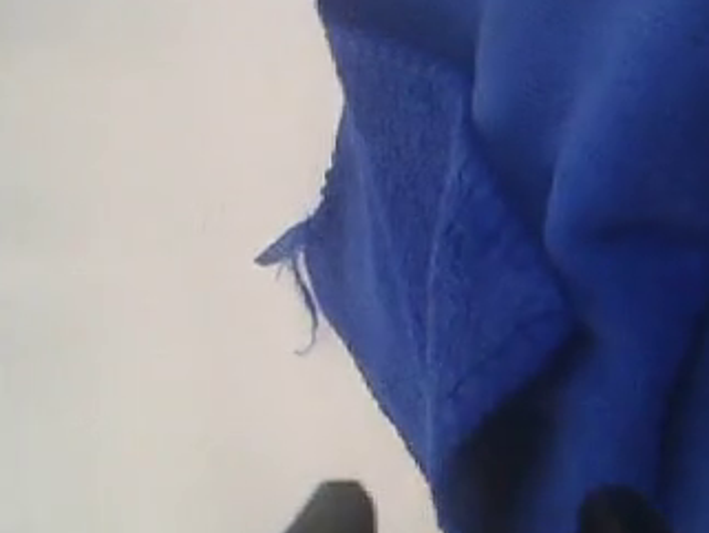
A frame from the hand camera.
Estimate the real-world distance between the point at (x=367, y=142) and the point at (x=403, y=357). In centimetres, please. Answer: Roughly 5 cm in a straight line.
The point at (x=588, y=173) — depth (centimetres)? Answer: That's 15 cm.
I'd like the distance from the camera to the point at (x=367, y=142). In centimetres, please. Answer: It's 24 cm away.
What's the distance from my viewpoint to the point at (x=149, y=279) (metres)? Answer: I'd say 0.45 m.
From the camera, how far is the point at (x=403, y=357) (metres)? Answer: 0.25 m, roughly.
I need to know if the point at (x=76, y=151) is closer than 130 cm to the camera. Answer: yes
